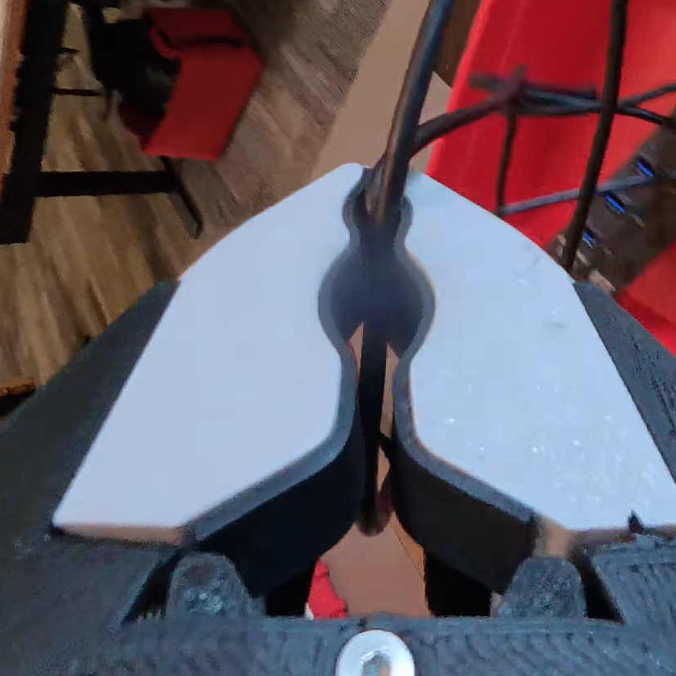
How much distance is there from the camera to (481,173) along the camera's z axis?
40.1 cm

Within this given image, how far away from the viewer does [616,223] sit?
0.35 m

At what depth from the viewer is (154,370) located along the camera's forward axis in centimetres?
8.5

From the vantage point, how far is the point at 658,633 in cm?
5.9

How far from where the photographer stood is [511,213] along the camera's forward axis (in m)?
0.41

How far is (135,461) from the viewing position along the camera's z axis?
75mm

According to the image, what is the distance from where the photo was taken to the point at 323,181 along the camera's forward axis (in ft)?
0.38
